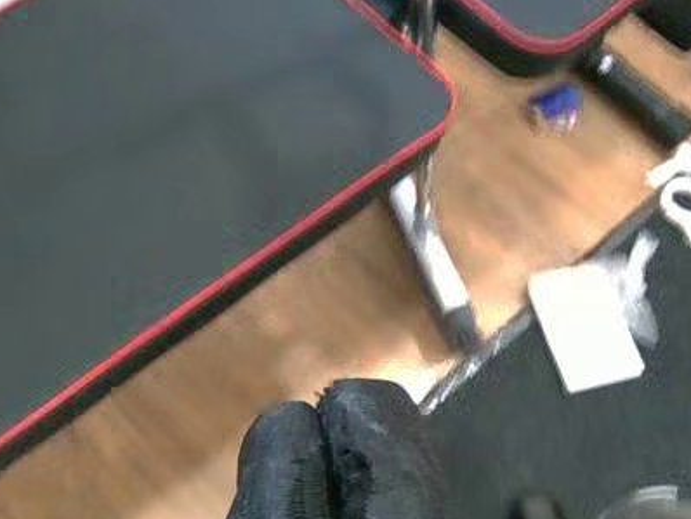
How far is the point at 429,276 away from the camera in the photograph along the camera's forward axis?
0.83 meters

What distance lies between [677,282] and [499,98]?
33.5cm

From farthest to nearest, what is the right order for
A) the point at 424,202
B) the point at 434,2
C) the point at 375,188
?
the point at 424,202 → the point at 434,2 → the point at 375,188

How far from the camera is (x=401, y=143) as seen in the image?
0.43 m

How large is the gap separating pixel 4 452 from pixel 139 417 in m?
0.47

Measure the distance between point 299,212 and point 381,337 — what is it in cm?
48.2

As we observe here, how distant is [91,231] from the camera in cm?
39.7

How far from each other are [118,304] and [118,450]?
47.8 centimetres

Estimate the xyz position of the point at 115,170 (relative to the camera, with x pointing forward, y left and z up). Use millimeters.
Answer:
(413, 137, 53)

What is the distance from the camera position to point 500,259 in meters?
0.92

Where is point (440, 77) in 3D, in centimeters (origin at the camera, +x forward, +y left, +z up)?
(45.3, -5.8, 11.3)

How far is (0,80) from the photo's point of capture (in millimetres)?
435

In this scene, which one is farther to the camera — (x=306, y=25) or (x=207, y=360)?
(x=207, y=360)

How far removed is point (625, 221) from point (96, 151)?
733 mm

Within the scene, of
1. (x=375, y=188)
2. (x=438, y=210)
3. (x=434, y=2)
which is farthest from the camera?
(x=438, y=210)

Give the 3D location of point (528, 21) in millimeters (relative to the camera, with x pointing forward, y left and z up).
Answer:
(477, -118, 153)

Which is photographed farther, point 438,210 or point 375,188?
point 438,210

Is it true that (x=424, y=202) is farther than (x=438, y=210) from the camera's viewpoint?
No

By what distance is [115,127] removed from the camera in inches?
16.71

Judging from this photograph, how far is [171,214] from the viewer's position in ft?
1.32

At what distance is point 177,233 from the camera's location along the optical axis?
1.306ft

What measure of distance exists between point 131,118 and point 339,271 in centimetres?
49.3

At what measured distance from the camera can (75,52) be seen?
446 mm
